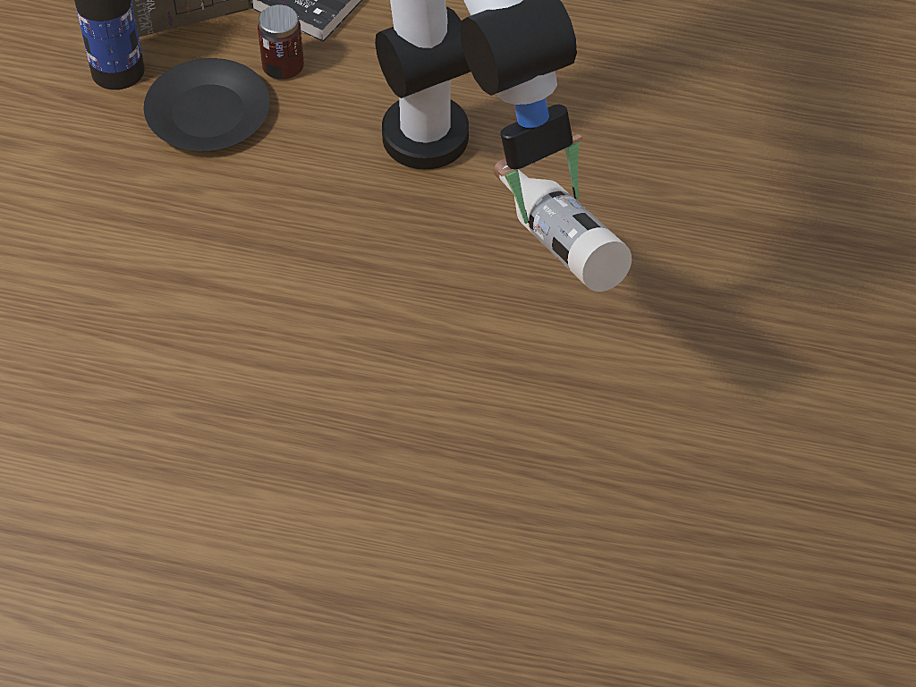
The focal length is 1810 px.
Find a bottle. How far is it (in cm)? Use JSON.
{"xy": [572, 233], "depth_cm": 243.4}
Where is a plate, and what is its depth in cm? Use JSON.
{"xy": [207, 104], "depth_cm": 295.2}
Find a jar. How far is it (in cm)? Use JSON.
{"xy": [280, 42], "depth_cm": 291.4}
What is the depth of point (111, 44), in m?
2.89
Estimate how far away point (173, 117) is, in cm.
293.5
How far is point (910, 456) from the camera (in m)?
2.57
